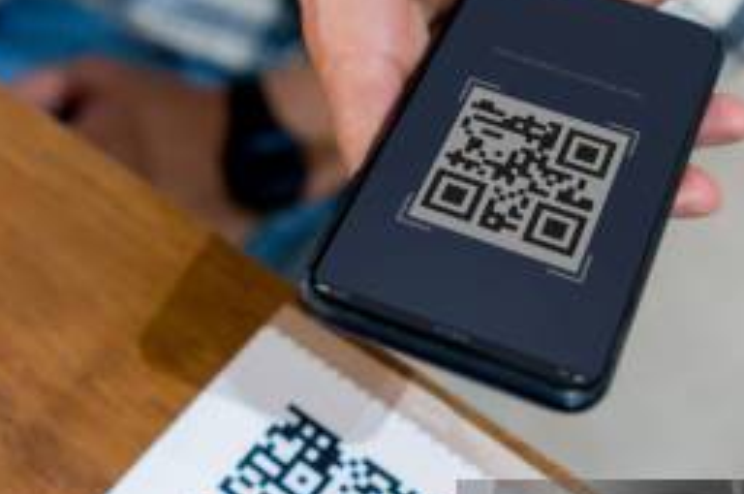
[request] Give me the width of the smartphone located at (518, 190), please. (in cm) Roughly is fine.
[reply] approximately 8 cm
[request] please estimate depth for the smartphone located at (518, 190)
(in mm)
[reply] approximately 580 mm
